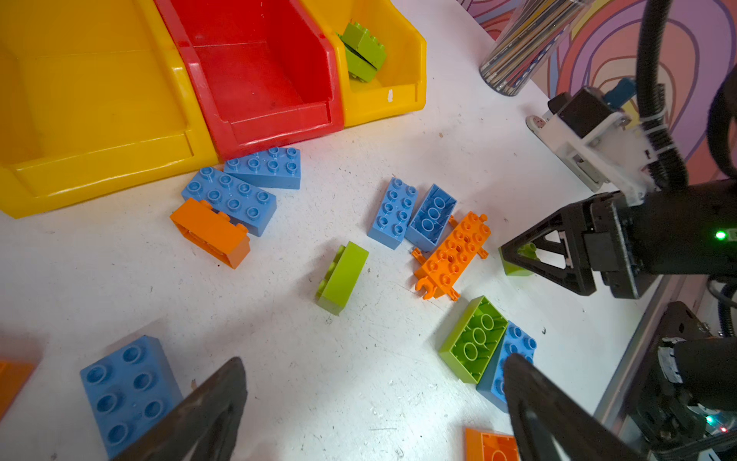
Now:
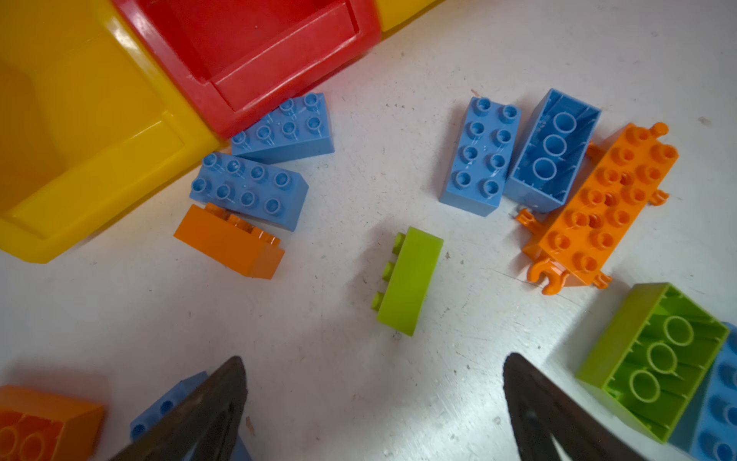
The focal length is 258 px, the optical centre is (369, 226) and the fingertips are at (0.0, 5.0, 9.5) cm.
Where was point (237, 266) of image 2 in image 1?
[222, 247]
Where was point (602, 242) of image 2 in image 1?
[454, 270]
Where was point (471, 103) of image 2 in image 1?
[391, 181]
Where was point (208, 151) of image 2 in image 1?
[206, 165]
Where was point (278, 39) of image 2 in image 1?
[280, 110]
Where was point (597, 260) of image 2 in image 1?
[451, 279]
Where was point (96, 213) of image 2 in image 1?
[91, 187]
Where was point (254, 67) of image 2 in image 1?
[259, 121]
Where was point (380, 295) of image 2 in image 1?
[322, 288]
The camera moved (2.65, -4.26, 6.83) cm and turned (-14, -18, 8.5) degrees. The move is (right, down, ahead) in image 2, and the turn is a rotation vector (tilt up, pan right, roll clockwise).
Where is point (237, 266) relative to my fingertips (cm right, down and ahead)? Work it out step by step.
Same point in image 1: (222, 247)
Lens distortion: small
Without the rotation = (222, 247) rotated by (14, 18, -8.5) degrees = (315, 198)
Disparity in x = 315 − 237 = 78 px
Pixels from centre = 315 − 369 = -54 px
Depth = (focal length × move right − pixels from centre × move ahead) ÷ disparity = (258 × 2.65 − (-54) × 6.83) ÷ 78 = (683.7 − (-368.82)) ÷ 78 = 1052.52 ÷ 78 = 13.5 cm
Right of the camera = (x − centre x) × depth ÷ focal length = (237 − 369) × 13.5 ÷ 258 = -6.9 cm
Down from the camera = (y − centre y) × depth ÷ focal length = (266 − 226) × 13.5 ÷ 258 = 2.1 cm
From the fingertips = (right, down, depth) − fingertips = (-6.9, 2.1, 13.5) − (0.0, 5.0, 9.5) = (-6.9, -2.9, 4.0) cm
Between the fingers? no
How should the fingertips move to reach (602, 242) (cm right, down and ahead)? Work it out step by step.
Same point in image 1: (454, 270)
Lens distortion: small
Without the rotation = (454, 270) rotated by (14, 18, -8.5) degrees = (559, 186)
Disparity in y = 186 − 242 = -56 px
Pixels from centre = 186 − 226 = -40 px
Depth = (focal length × move down − pixels from centre × move ahead) ÷ disparity = (258 × (-4.26) − (-40) × 6.83) ÷ (-56) = (-1099.08 − (-273.2)) ÷ (-56) = -825.88 ÷ (-56) = 14.7 cm
Right of the camera = (x − centre x) × depth ÷ focal length = (602 − 369) × 14.7 ÷ 258 = 13.3 cm
Down from the camera = (y − centre y) × depth ÷ focal length = (242 − 226) × 14.7 ÷ 258 = 0.9 cm
From the fingertips = (right, down, depth) − fingertips = (13.3, 0.9, 14.7) − (0.0, 5.0, 9.5) = (13.3, -4.1, 5.2) cm
Between the fingers? no
